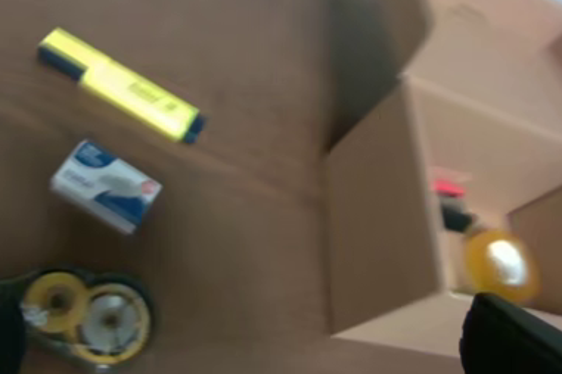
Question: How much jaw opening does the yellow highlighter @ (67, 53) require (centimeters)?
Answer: About 2.5 cm across.

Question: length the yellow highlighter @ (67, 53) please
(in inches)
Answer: Roughly 4.5 in at its longest.

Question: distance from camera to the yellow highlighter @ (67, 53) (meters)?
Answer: Its depth is about 0.305 m.

